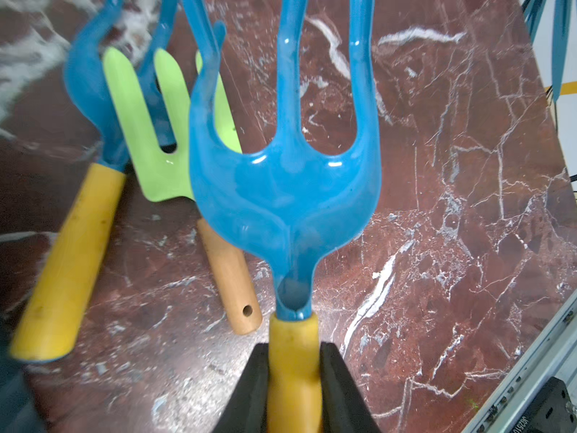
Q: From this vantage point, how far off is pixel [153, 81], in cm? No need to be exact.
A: It's roughly 16 centimetres from the lens.
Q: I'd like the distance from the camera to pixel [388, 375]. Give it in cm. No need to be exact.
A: Somewhere near 23 centimetres.
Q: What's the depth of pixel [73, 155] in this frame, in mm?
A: That's 154 millimetres.
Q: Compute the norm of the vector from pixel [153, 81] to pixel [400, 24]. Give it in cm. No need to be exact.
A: That's roughly 24 centimetres.
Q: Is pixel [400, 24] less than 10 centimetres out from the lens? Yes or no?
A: No.
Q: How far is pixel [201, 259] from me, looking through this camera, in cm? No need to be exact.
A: Its depth is about 18 centimetres.
